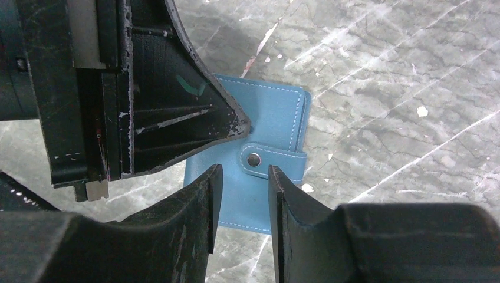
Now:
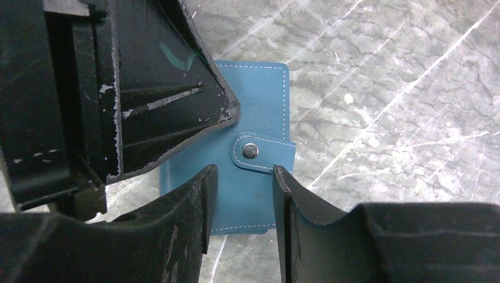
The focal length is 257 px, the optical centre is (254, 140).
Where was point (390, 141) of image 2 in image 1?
[471, 163]
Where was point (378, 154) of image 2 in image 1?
[453, 176]
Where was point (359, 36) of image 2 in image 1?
[445, 46]
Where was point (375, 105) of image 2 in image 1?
[456, 122]
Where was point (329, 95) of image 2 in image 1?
[399, 106]
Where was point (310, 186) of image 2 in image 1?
[365, 193]
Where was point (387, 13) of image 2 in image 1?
[488, 21]
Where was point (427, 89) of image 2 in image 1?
out of view
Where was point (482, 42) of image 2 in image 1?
out of view
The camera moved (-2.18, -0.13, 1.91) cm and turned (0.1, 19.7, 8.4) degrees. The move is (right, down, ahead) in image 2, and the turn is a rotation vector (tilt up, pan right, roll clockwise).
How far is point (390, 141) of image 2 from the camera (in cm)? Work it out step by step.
Match in image 1: (471, 163)
Lens distortion: small
With the camera's turn undone = (471, 163) rotated by (-0.1, -19.7, -8.4) degrees = (351, 139)
Shift in x = 351 - 390 = -39 px
Pixels from centre = 351 - 254 = 97 px
Depth = (focal length × move right - pixels from centre × move ahead) / shift = (257 × (-2.18) - 97 × 1.91) / (-39) = (-560.26 - 185.27) / (-39) = -745.53 / (-39) = 19.1 cm
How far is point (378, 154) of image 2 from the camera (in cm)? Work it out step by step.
Match in image 1: (453, 176)
Lens distortion: small
With the camera's turn undone = (453, 176) rotated by (-0.1, -19.7, -8.4) degrees = (340, 152)
Shift in x = 340 - 378 = -38 px
Pixels from centre = 340 - 254 = 86 px
Depth = (focal length × move right - pixels from centre × move ahead) / shift = (257 × (-2.18) - 86 × 1.91) / (-38) = (-560.26 - 164.26) / (-38) = -724.52 / (-38) = 19.1 cm
